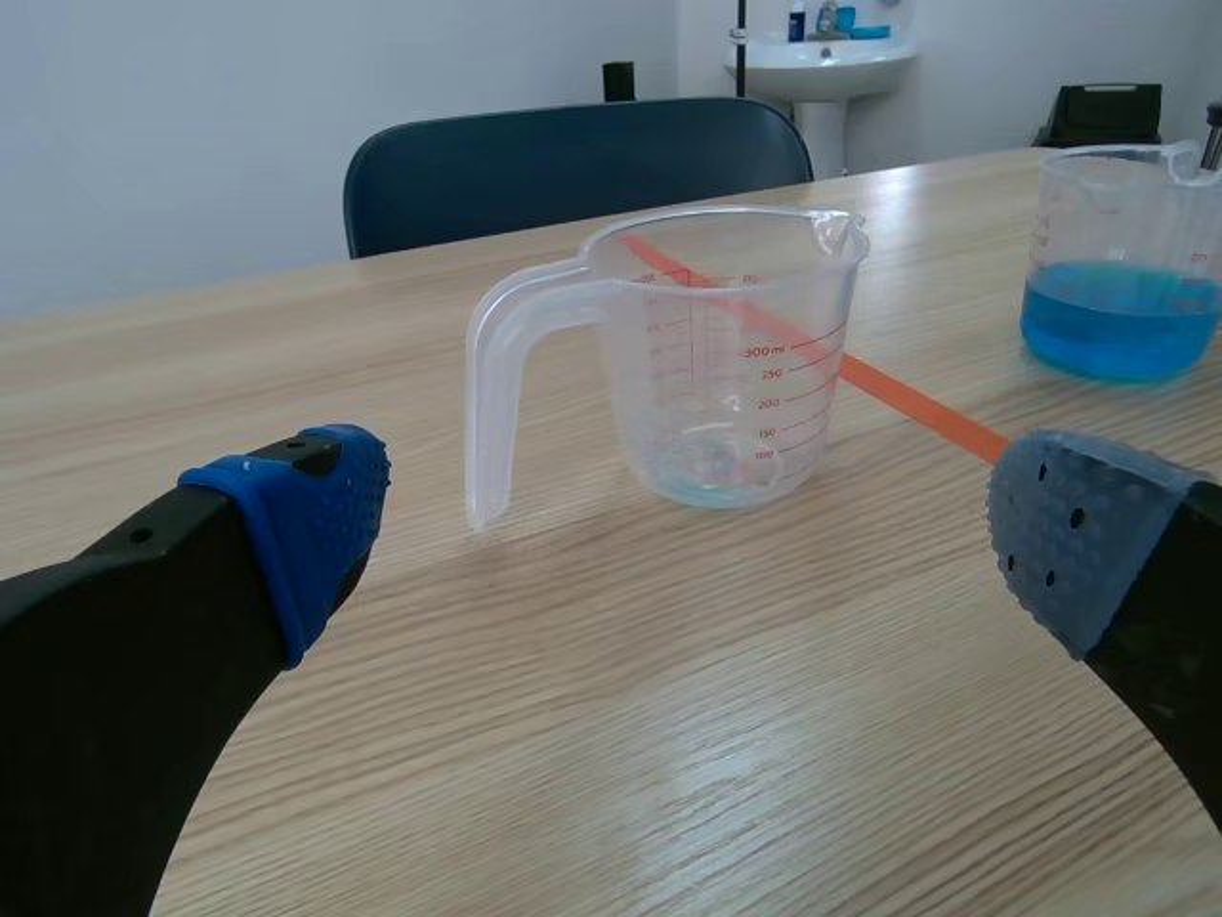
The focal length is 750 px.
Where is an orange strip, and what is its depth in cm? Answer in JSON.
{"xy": [974, 438], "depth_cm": 30.2}
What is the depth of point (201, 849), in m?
0.170
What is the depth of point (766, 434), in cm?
25.1
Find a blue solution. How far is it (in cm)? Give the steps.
Pixel: (1104, 319)
Edges: (1106, 379), (1130, 263)
Apparent size = √((1130 − 1106)² + (379 − 263)²) = 118 px
Physical size ≈ 5.2 cm
Depth = focal length × physical size / apparent size = 750 × 5.2 / 118 = 33.1 cm
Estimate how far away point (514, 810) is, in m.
0.175
